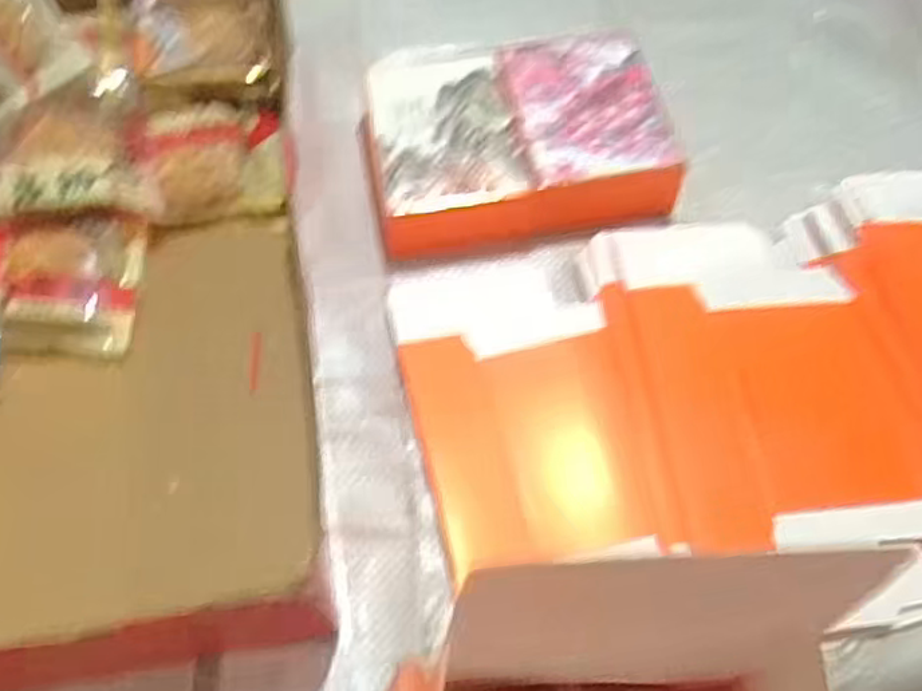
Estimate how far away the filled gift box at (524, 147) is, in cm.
56.2
